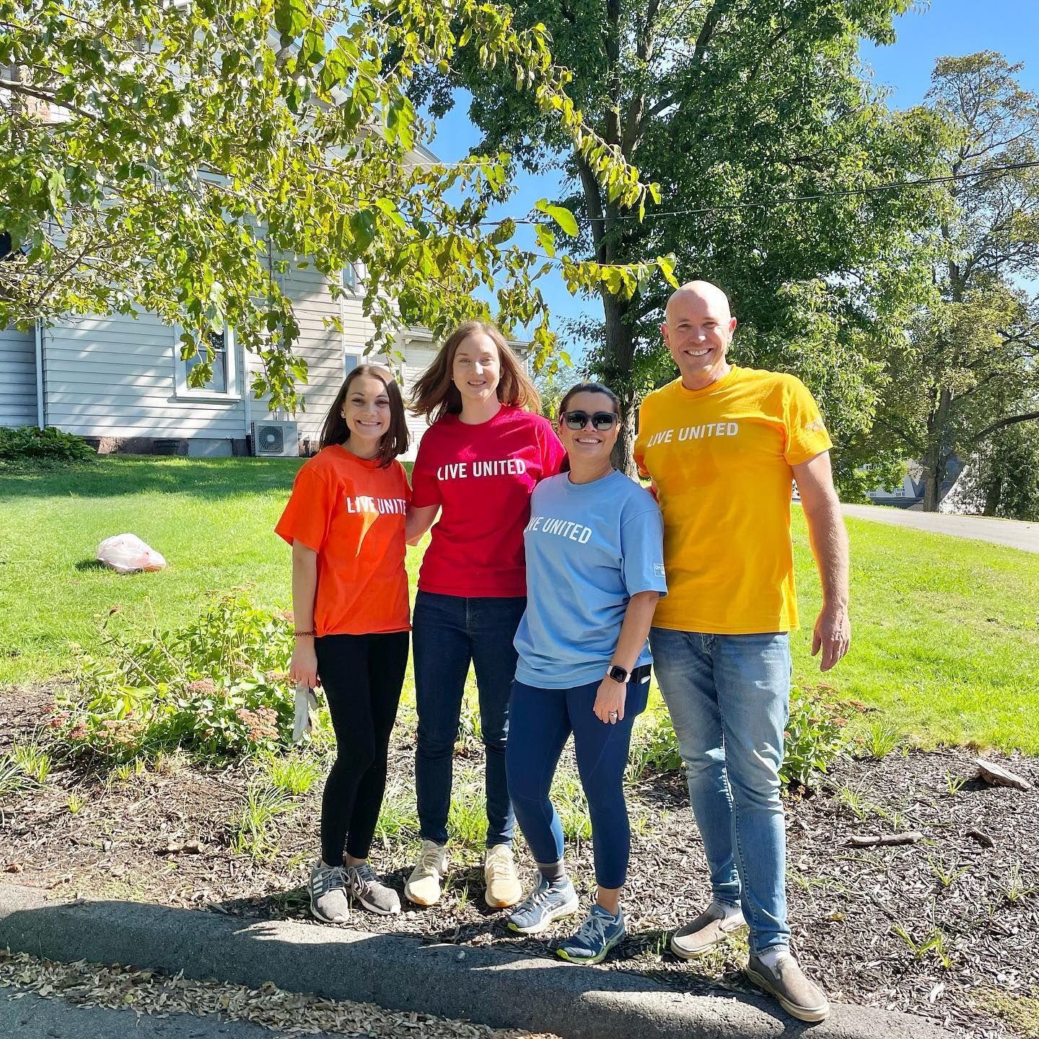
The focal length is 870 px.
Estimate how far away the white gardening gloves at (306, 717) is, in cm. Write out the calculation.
Edge pixels: (302, 685), (298, 743)
Actual size: about 20.6 cm
Apparent size = sqrt((302 - 298)^2 + (743 - 685)^2) = 58 px
Depth = focal length * actual size / apparent size = 870 * 20.6 / 58 = 309.0 cm
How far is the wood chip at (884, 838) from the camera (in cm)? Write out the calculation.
Edge pixels: (846, 843), (922, 836)
Actual size: about 30.6 cm
Apparent size = sqrt((922 - 846)^2 + (843 - 836)^2) = 76 px
Depth = focal length * actual size / apparent size = 870 * 30.6 / 76 = 350.3 cm
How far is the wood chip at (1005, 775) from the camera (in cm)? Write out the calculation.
Edge pixels: (974, 761), (1030, 789)
Actual size: about 29.4 cm
Apparent size = sqrt((1030 - 974)^2 + (789 - 761)^2) = 63 px
Depth = focal length * actual size / apparent size = 870 * 29.4 / 63 = 406.0 cm
